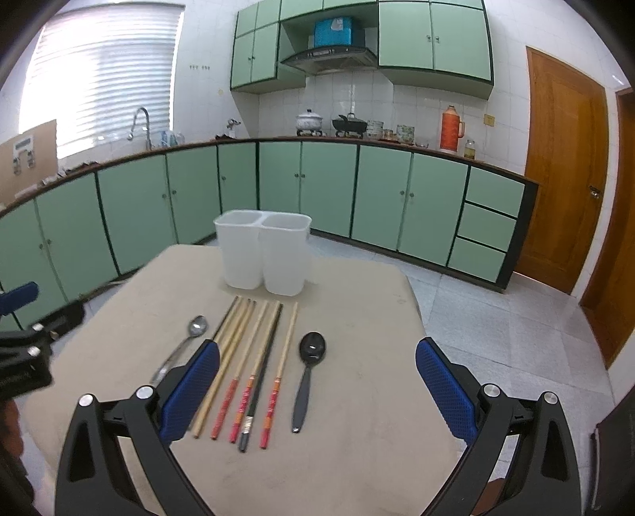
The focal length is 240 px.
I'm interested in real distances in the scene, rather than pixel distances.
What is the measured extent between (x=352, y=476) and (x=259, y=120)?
296.5cm

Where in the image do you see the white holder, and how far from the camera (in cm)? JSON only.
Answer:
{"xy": [263, 254], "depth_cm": 37.2}

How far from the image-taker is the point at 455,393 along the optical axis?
0.07 meters

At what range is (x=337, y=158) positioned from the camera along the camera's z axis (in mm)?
1556

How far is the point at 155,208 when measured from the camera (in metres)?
1.26

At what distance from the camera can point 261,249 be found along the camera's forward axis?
36.9 centimetres

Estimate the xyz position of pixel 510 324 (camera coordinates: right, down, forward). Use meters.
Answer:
(1.100, 0.311, 1.051)

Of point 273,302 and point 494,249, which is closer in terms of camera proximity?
point 273,302

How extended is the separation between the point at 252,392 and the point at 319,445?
0.309 feet

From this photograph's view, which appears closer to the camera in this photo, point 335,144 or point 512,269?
point 512,269

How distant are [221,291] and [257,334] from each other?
0.13m

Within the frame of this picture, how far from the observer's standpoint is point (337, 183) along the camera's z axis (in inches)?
64.68

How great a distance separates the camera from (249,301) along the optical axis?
38.0 centimetres

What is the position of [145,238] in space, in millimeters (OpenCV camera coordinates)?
(-1103, -201, 1263)

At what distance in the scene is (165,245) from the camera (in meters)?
1.41

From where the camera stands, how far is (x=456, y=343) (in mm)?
963

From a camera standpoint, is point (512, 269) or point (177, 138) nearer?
point (512, 269)

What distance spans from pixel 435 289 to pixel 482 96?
1.51 metres
